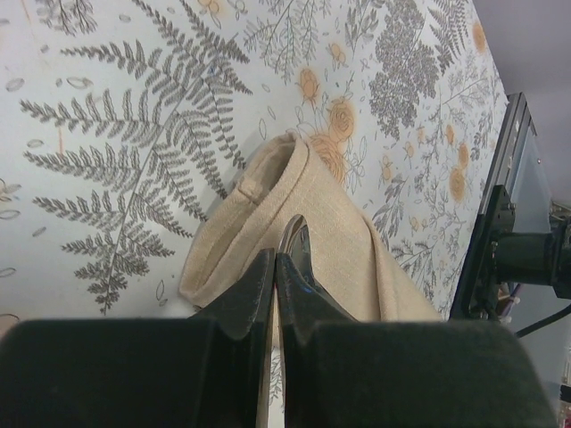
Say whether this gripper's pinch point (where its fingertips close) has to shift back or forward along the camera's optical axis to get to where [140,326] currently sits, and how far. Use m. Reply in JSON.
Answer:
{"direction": "back", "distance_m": 0.116}

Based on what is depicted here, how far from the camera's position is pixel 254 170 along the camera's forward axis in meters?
0.191

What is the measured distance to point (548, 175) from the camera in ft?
2.106

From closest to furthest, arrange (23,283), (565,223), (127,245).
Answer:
(23,283)
(127,245)
(565,223)

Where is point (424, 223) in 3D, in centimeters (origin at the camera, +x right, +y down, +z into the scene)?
(14.1, 0.6, 33.7)

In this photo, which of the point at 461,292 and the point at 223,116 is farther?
the point at 461,292

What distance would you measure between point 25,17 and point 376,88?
24.2cm

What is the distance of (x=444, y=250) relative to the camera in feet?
1.195

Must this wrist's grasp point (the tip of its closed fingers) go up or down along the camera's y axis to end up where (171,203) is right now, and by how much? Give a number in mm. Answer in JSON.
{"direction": "up", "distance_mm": 25}

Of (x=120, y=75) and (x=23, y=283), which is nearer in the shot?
(x=23, y=283)

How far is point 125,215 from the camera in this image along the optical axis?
0.158 m

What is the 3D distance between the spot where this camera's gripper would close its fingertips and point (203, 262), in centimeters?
4.7

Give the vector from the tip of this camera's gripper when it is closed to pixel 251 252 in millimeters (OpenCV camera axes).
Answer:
(-12, -1, 21)

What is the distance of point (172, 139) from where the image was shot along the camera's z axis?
17.4 cm

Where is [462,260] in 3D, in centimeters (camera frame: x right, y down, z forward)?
(20.8, 4.9, 39.2)

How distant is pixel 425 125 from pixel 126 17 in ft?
0.934

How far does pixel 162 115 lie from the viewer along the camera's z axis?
171mm

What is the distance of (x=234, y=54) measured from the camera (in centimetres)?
19.9

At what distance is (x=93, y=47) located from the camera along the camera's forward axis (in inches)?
5.95

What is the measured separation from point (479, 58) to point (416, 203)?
0.870ft

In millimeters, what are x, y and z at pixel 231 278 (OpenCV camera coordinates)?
(-23, 30, 170)

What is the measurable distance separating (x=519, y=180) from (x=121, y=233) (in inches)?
23.37

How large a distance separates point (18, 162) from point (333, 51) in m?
0.214

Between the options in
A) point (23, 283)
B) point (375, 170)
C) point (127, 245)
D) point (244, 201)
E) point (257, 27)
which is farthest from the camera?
point (375, 170)

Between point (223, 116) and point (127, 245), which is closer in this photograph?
point (127, 245)

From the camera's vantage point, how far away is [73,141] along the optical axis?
145 mm

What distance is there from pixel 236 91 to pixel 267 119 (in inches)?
1.00
